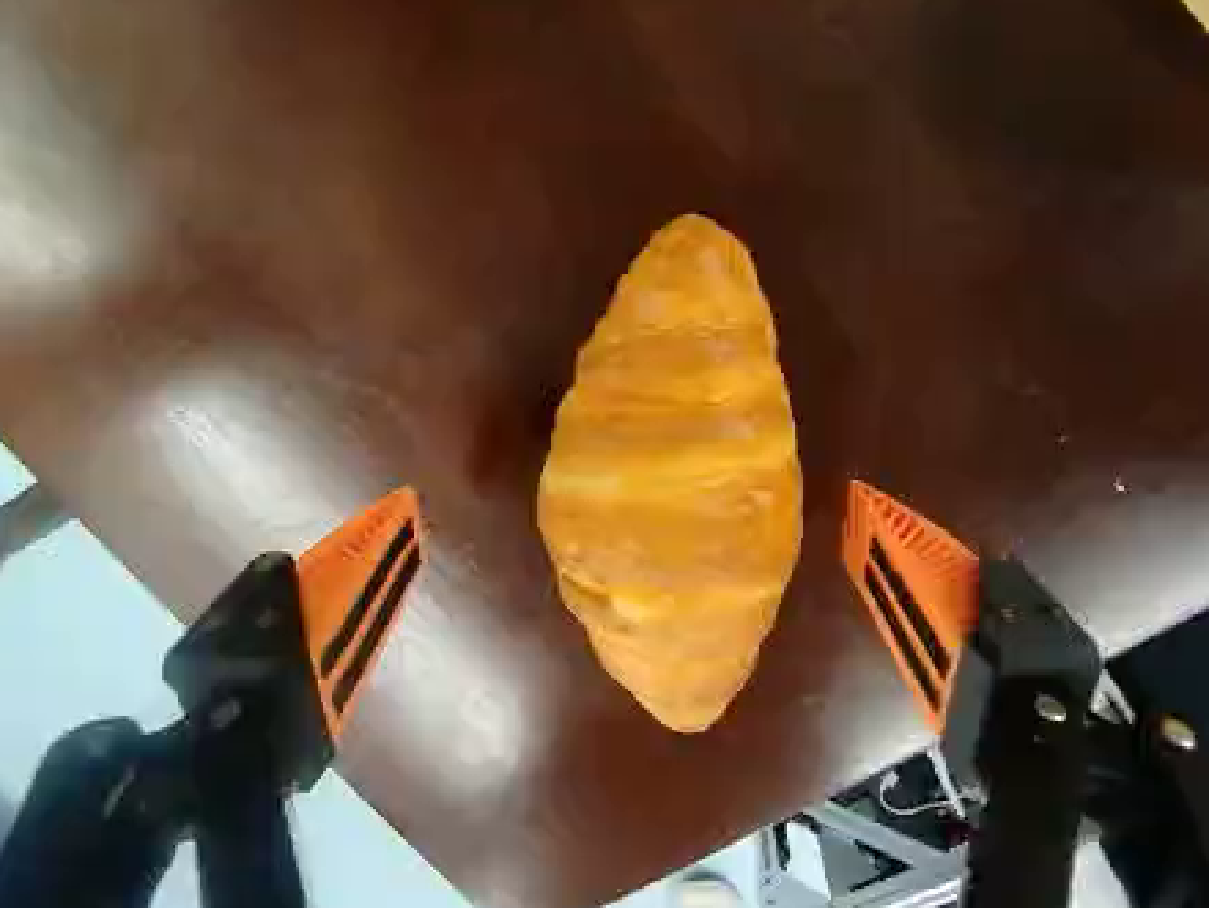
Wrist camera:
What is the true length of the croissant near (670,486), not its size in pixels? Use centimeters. It's 11.7 cm long.
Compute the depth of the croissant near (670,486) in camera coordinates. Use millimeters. The depth is 149 mm.
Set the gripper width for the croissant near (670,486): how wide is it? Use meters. 0.062 m, roughly.
